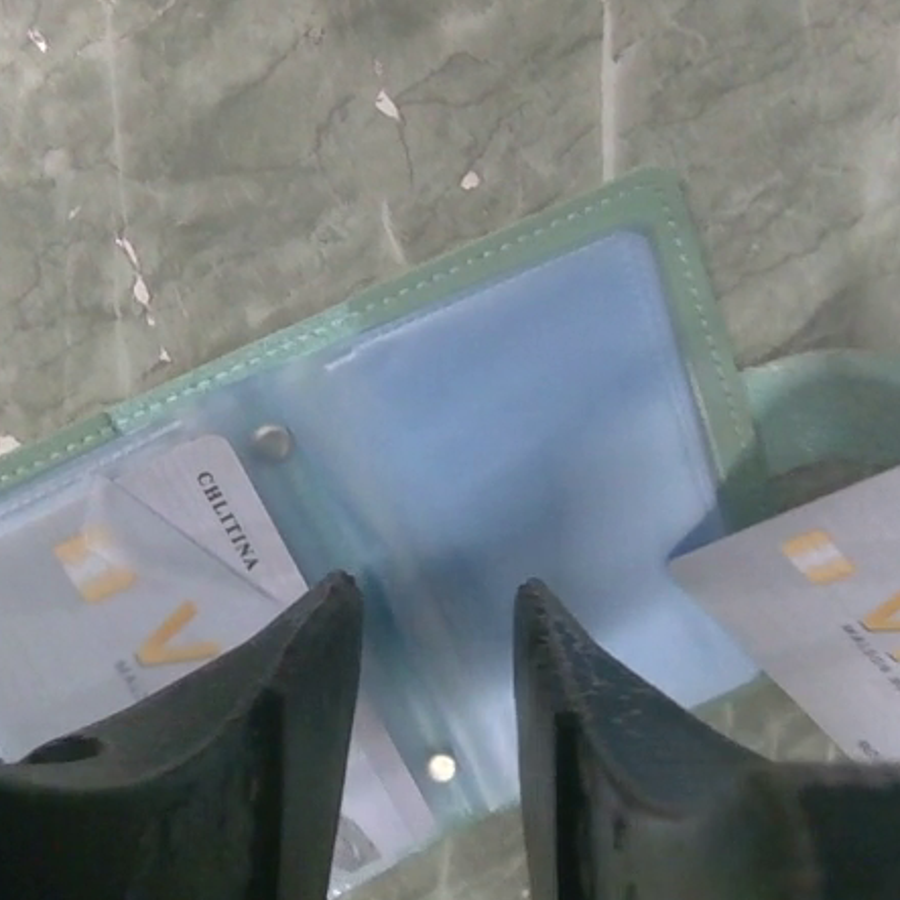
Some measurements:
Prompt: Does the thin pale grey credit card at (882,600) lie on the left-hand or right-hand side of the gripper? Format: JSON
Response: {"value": "right"}

